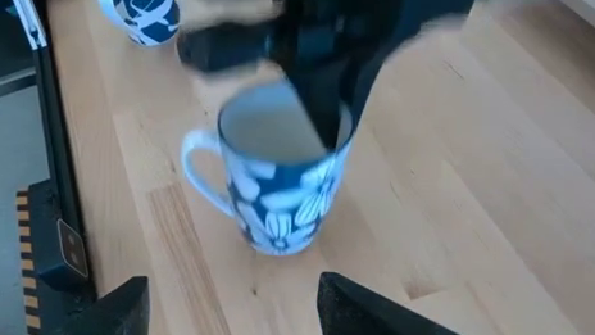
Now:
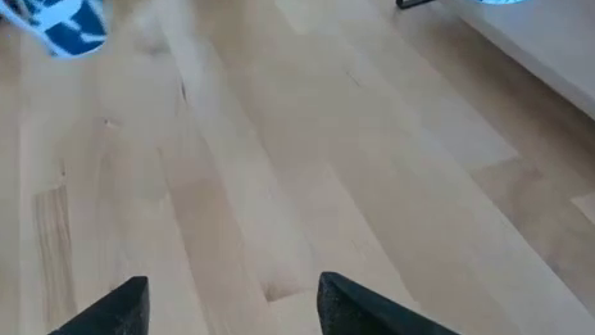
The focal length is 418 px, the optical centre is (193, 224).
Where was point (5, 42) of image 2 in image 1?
[70, 21]
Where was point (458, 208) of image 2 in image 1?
[581, 208]
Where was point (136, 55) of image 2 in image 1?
hidden
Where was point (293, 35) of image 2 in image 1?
hidden
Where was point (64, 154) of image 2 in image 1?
[169, 149]
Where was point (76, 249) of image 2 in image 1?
[207, 250]
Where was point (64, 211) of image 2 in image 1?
[185, 209]
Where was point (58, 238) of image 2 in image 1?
[185, 238]
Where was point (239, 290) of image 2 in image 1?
[381, 290]
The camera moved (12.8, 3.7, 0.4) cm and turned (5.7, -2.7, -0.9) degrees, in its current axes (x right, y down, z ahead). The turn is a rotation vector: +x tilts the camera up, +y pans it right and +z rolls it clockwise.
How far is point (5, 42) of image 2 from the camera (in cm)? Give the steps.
Match in image 1: (70, 21)
Lens distortion: small
Corrected for the turn = (70, 21) rotated by (-5.7, 2.7, 0.9) degrees = (98, 71)
Shift in x = 98 - 5 = 93 px
Pixels from centre = 98 - 193 = -95 px
Depth = (focal length × move right - pixels from centre × move ahead) / shift = (418 × 12.8 - (-95) × 0.4) / 93 = (5350.4 - (-38)) / 93 = 5388.4 / 93 = 57.9 cm
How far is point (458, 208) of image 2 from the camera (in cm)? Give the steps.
Match in image 1: (581, 208)
Lens distortion: small
Corrected for the turn = (581, 208) rotated by (-5.7, 2.7, 0.9) degrees = (620, 256)
Shift in x = 620 - 458 = 162 px
Pixels from centre = 620 - 193 = 427 px
Depth = (focal length × move right - pixels from centre × move ahead) / shift = (418 × 12.8 - 427 × 0.4) / 162 = (5350.4 - 170.8) / 162 = 5179.6 / 162 = 32.0 cm
